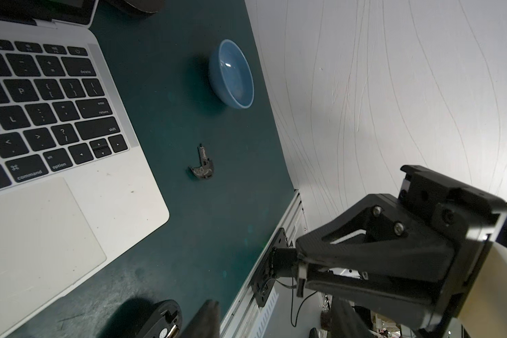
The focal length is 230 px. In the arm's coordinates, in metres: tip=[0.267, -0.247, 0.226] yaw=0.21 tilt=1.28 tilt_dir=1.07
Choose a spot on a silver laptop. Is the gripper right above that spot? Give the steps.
Silver laptop: pixel (59, 201)
Spot straight below the gripper: (32, 294)
Error right in the picture ~ -0.002 m
Error up in the picture ~ 0.070 m
Picture right, in the arm's axes = (cos(yaw), sin(yaw)) = (cos(0.21), sin(0.21)) = (0.978, 0.208)
Picture up, in the arm's axes = (-sin(yaw), cos(yaw)) = (-0.208, 0.978)
Move = error right * picture right + error up * picture up = -0.002 * (0.978, 0.208) + 0.070 * (-0.208, 0.978) = (-0.017, 0.068) m
Target = tip + move = (0.267, -0.247) + (-0.017, 0.068) = (0.250, -0.179) m
Length of the move = sqrt((-0.017)**2 + 0.068**2) = 0.070 m
Lined up (within 0.02 m)? 0.070 >= 0.02, so no
